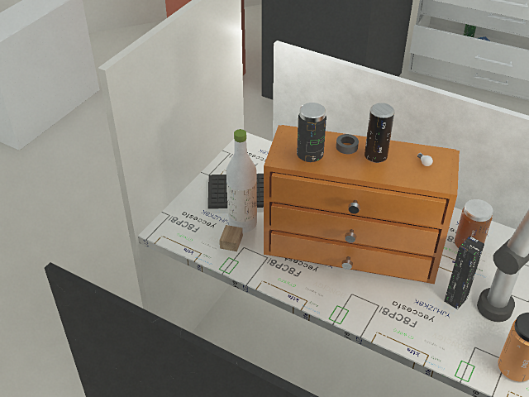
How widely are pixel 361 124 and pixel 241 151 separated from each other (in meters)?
0.649

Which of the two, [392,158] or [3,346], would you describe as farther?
[3,346]

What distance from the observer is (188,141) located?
1890 millimetres

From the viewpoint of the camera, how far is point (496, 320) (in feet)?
5.303

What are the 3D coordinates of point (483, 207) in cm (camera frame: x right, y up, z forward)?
(54.3, -2.1, 172.1)

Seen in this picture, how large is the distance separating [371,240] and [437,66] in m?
2.048

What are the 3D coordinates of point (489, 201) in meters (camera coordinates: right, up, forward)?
(0.688, -0.009, 2.127)

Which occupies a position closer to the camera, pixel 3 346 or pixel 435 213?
pixel 435 213

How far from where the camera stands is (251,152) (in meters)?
2.080

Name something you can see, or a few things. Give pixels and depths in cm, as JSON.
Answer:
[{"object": "jar", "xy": [311, 132], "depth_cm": 152.2}]

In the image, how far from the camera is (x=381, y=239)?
5.351 ft

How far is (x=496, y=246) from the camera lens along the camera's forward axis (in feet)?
5.903

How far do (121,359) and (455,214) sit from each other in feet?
3.125

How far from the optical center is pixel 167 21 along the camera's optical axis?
5.339 ft

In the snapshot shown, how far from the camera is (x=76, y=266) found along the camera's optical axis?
8.463 ft

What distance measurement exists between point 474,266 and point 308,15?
1.697m

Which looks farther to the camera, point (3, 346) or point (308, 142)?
point (3, 346)

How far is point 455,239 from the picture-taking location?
179.1 centimetres
